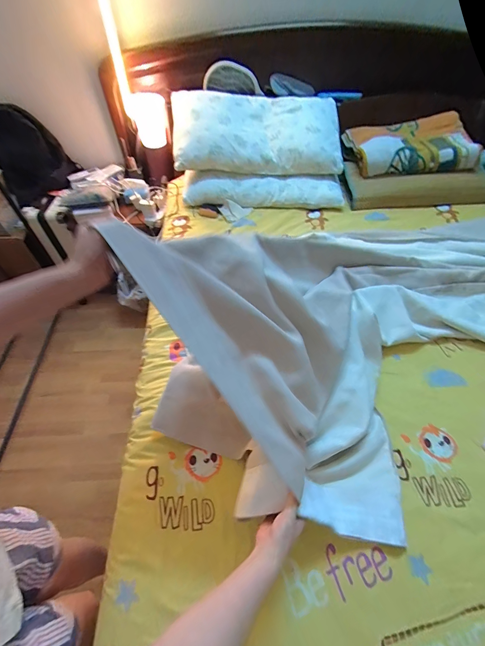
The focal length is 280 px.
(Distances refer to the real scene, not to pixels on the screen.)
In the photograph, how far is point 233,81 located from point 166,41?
0.297 meters

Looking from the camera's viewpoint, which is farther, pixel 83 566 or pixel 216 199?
pixel 216 199

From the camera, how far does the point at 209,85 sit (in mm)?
1269

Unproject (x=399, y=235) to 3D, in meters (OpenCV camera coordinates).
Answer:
(0.613, -0.340, 1.130)

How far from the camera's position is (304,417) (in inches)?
20.83

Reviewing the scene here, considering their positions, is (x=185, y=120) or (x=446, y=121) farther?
(x=446, y=121)

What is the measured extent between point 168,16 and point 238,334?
132.6cm

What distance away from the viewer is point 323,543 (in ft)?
1.823

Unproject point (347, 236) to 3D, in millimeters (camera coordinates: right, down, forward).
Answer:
(402, -328, 1099)

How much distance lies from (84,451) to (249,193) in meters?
1.352

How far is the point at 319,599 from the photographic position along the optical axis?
500mm

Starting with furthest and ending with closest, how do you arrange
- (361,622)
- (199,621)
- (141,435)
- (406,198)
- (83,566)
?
(406,198) > (83,566) > (141,435) > (361,622) > (199,621)

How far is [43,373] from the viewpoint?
4.473 feet

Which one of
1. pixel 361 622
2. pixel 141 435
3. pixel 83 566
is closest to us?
pixel 361 622

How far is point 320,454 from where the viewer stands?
1.933 ft

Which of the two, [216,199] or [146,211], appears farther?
[146,211]

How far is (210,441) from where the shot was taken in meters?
0.650

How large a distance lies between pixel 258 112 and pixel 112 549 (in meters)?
1.559

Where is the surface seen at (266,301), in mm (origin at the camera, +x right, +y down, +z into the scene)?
(47, -41, 560)

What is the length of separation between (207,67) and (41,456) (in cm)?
184.6

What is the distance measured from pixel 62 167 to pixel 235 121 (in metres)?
0.850

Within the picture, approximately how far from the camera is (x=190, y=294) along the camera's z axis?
18.55 inches

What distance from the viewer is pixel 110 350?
148.6 centimetres
